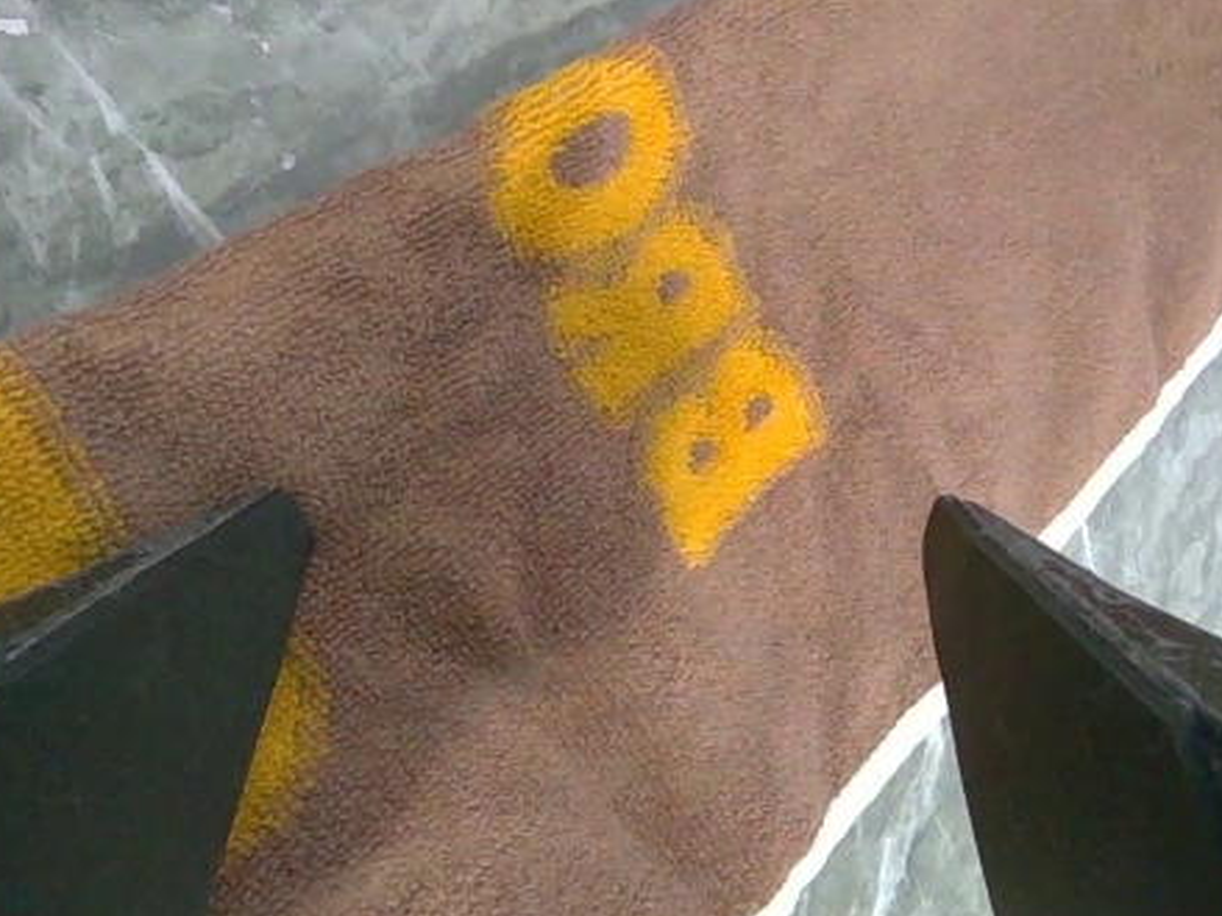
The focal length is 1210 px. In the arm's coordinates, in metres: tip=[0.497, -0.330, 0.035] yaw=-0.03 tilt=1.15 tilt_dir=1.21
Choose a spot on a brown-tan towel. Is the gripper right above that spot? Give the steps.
Brown-tan towel: pixel (803, 279)
Going straight down, the gripper lands at: (514, 522)
Offset right in the image ≈ 0.054 m
Offset up in the image ≈ 0.042 m
Image right, in the arm's axes = (cos(yaw), sin(yaw)) = (cos(-0.03), sin(-0.03)) = (1.000, -0.030)
Image up, in the arm's axes = (-sin(yaw), cos(yaw)) = (0.030, 1.000)
Move = offset right × image right + offset up × image up = 0.054 × (1.000, -0.030) + 0.042 × (0.030, 1.000) = (0.055, 0.040) m
Target = tip + move = (0.497, -0.330) + (0.055, 0.040) = (0.552, -0.290) m
Distance to move = √(0.055² + 0.040²) = 0.068 m
Lined up (within 0.02 m)? 0.068 ≥ 0.02, so no
